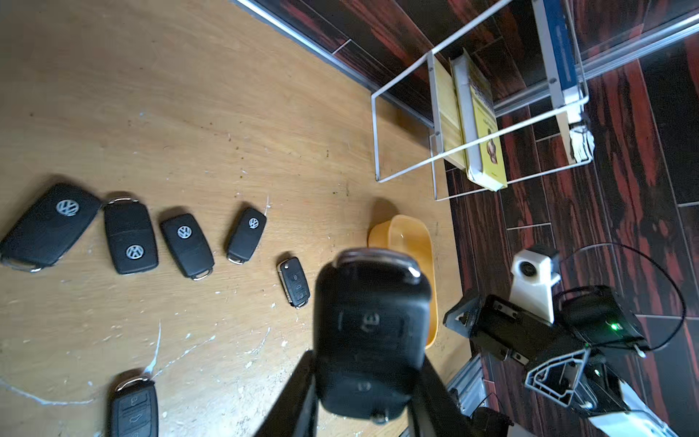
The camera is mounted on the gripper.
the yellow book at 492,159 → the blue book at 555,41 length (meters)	0.231
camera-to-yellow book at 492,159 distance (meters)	0.546
